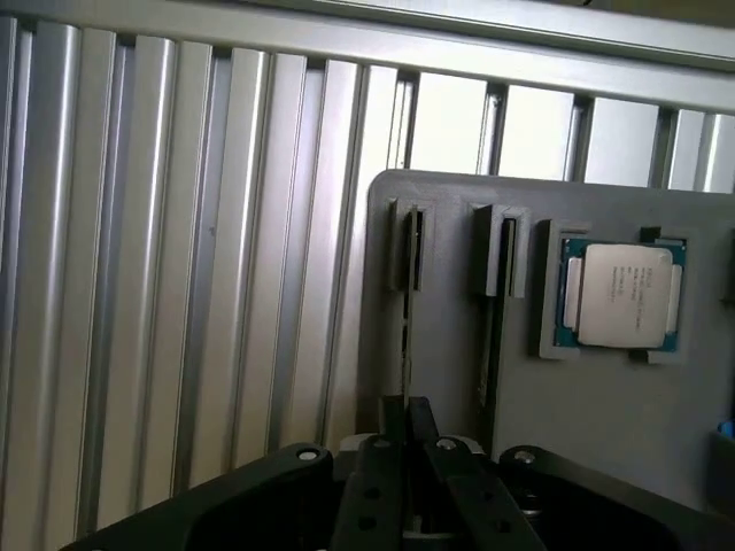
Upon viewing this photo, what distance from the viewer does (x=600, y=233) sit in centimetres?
19.3

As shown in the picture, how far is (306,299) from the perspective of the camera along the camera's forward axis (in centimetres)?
19.9

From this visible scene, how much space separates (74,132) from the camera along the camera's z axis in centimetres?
19.1

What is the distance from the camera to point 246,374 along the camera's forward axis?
7.84 inches

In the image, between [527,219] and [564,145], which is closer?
[527,219]

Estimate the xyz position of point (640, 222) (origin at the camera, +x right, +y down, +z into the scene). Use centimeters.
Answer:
(11.9, -2.6, 19.5)

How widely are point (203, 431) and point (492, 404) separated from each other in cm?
12.6

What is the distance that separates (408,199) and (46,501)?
20.6 cm

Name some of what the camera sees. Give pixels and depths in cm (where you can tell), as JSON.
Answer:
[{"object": "gray holder", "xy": [598, 436], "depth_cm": 19.8}, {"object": "ram", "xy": [404, 310]}]

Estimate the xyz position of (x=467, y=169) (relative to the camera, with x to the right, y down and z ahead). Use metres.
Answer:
(0.045, -0.049, 0.198)

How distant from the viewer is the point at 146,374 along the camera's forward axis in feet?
0.65

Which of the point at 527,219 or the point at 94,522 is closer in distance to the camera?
the point at 527,219

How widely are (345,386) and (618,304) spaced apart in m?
0.12

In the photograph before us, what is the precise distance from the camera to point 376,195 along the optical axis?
0.19m

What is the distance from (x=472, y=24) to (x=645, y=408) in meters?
0.19

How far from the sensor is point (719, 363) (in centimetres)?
19.9

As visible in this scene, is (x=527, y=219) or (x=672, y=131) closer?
(x=527, y=219)

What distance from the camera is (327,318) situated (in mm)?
200
